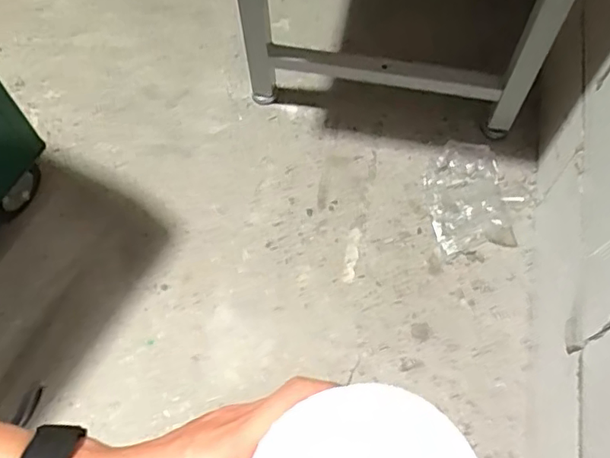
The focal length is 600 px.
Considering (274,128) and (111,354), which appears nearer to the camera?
(111,354)

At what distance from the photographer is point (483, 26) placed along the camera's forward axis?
1.307 m

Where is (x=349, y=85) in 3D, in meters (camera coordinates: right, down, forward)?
(0.075, -0.241, 1.008)

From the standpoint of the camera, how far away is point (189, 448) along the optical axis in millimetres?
325

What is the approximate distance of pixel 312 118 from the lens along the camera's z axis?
1032 millimetres

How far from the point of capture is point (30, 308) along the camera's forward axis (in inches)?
35.26

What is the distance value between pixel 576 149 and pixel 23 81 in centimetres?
89.2

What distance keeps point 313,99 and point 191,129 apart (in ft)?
0.711

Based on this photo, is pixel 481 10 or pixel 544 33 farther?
pixel 481 10

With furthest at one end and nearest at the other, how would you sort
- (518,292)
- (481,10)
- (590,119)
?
(481,10) > (518,292) > (590,119)

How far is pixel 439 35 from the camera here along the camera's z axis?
4.328 feet

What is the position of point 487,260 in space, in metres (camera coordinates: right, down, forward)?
(0.289, 0.050, 0.951)

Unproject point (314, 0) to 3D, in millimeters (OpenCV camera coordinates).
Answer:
(17, -421, 1102)

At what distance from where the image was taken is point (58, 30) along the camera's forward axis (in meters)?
1.031

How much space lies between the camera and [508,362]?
2.922ft

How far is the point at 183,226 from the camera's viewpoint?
3.136 feet

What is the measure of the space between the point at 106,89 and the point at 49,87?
0.095 m

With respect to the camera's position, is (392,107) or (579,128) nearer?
(579,128)

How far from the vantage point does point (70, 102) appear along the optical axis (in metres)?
1.017

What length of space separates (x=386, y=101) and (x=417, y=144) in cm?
9.2

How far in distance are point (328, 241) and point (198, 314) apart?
232 mm

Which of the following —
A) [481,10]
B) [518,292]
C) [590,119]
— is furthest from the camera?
[481,10]

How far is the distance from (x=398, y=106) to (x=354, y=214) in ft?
0.680
